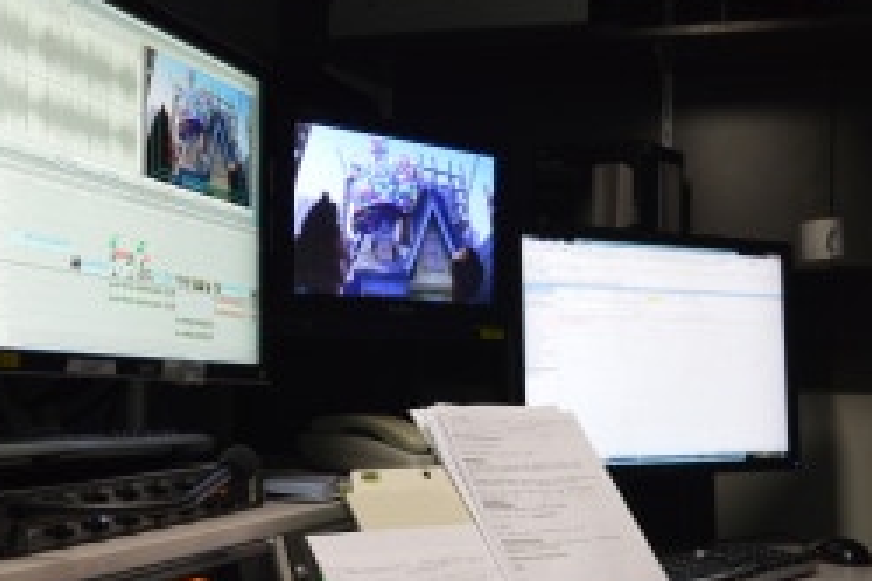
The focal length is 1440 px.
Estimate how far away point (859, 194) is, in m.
2.351
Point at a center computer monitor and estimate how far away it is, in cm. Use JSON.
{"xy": [110, 183], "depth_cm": 132.1}
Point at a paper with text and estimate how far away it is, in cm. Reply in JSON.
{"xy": [544, 512], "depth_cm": 148.7}
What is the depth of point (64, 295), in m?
1.273
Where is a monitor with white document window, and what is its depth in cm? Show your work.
Location: (663, 362)
Opposite edges: (576, 232), (737, 470)
Size in pixels = √((737 - 576)² + (470 - 232)²) = 287 px
Real size ≈ 39.8 cm
Depth = focal length × real size / size in pixels = 1440 × 39.8 / 287 = 199.7 cm
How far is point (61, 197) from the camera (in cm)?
126.6
